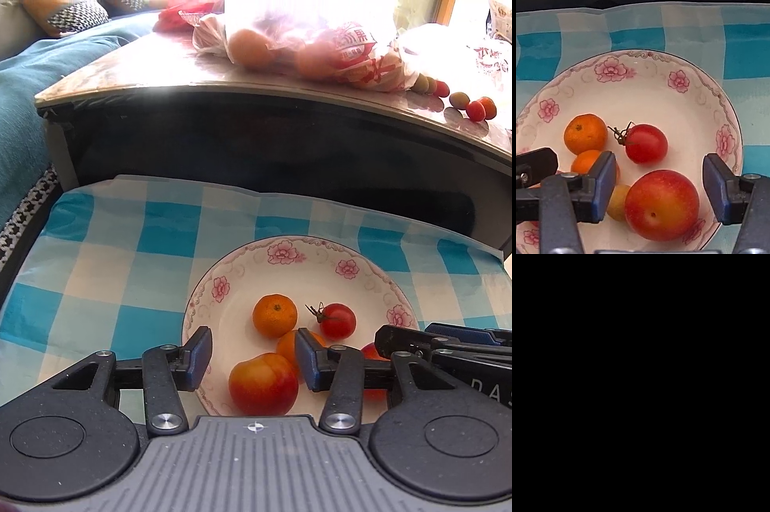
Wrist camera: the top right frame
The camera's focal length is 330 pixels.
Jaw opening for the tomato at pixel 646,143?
Looks like 2.8 cm.
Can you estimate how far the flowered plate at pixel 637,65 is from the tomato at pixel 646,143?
About 7.2 cm.
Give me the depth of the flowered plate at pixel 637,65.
26.6 cm, roughly.
